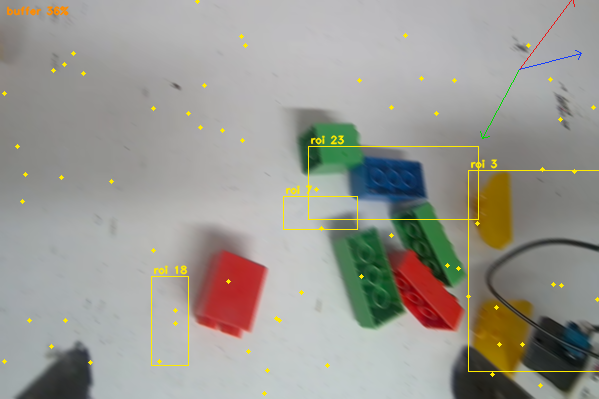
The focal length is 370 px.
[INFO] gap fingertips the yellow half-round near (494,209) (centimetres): 33
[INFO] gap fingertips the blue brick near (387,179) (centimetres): 24
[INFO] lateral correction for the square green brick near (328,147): right
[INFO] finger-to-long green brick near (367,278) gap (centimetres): 20
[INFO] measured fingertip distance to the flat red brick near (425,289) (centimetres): 23
